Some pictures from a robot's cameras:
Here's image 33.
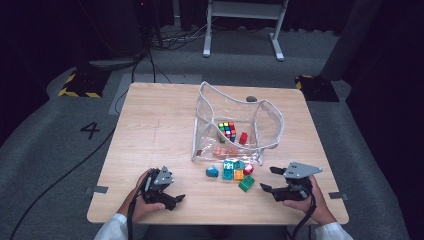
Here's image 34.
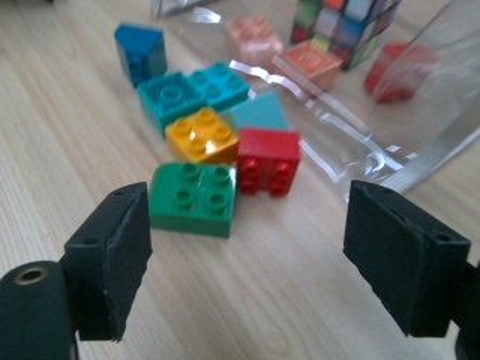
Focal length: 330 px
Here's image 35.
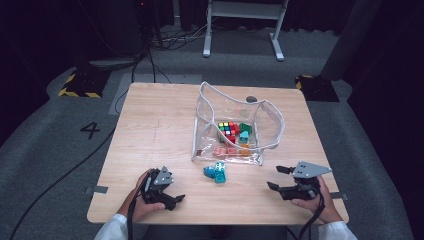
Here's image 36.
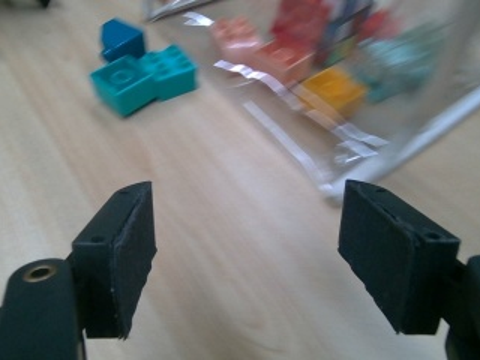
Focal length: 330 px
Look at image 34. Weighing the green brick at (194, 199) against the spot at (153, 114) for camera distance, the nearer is the green brick at (194, 199).
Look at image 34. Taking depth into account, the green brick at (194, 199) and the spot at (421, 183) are 138 millimeters apart.
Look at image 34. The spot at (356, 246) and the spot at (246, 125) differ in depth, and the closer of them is the spot at (356, 246).
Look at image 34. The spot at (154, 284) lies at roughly 153 millimeters from the camera.
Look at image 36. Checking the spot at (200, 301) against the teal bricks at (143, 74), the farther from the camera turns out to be the teal bricks at (143, 74).
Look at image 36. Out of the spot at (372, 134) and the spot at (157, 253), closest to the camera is the spot at (157, 253).
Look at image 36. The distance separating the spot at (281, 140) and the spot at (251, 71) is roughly 69 millimeters.
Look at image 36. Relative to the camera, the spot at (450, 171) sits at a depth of 215 millimeters.
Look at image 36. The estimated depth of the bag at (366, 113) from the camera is 241 millimeters.
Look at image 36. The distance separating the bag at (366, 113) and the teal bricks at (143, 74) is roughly 161 millimeters.
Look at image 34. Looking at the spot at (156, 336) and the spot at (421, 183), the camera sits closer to the spot at (156, 336).
